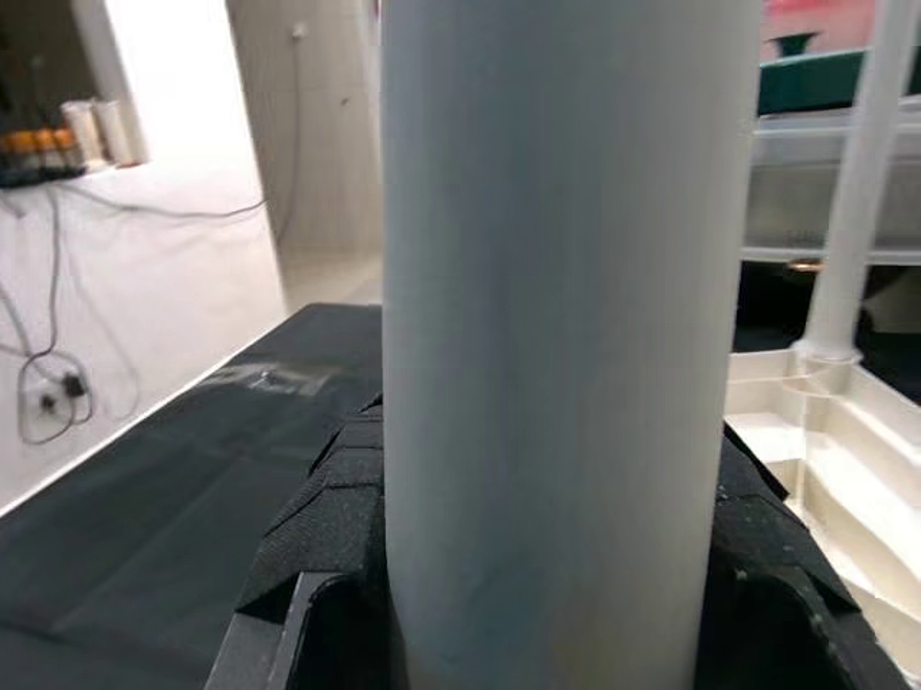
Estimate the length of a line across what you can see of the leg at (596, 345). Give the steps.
Physical span ≈ 3.5 cm
Edges: (383, 345), (730, 345)
Span in the image = 730 - 383 = 347 px
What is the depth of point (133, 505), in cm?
51.1
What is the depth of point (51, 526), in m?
0.488
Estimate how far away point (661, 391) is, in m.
0.054
